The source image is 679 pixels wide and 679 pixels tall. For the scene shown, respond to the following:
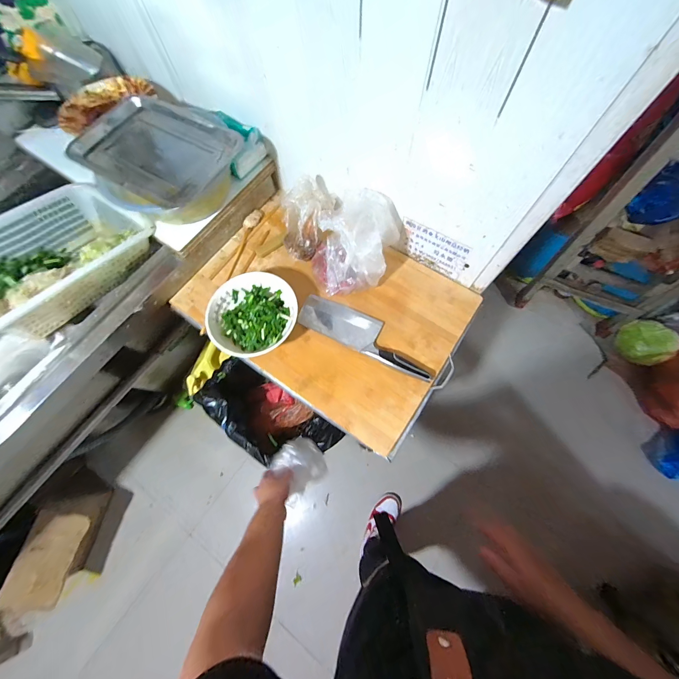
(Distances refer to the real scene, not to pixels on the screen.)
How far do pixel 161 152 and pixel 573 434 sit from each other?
1.636 m

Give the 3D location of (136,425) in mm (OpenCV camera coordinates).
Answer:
(-854, 361, 1258)

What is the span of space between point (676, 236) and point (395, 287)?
107.5 centimetres

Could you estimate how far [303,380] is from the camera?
1.929 ft

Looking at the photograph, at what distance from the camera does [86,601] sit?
1150mm

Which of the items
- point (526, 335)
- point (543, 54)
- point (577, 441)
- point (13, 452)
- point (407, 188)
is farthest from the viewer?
point (526, 335)

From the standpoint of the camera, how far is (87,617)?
1.161 m

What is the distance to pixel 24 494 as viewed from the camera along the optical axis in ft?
2.315

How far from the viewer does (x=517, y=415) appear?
131.0 cm

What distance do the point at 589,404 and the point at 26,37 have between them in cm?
206.8

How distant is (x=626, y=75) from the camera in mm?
277

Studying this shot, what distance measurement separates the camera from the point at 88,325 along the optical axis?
59.3 centimetres

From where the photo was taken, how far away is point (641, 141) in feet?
2.745

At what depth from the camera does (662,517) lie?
3.517 ft

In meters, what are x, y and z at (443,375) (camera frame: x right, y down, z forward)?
(0.205, 0.070, 0.586)

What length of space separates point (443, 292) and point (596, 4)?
1.405 feet

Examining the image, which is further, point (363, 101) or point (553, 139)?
point (363, 101)

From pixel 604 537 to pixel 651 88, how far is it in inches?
56.92

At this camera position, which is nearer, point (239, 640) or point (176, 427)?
point (239, 640)

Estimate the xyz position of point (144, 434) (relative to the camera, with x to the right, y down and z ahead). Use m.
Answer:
(-0.813, 0.398, 1.246)

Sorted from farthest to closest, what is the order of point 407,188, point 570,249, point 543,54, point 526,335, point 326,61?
point 526,335 → point 570,249 → point 407,188 → point 326,61 → point 543,54

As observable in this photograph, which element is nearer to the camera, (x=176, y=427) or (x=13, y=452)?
(x=13, y=452)

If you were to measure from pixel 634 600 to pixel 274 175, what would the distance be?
1.720 m
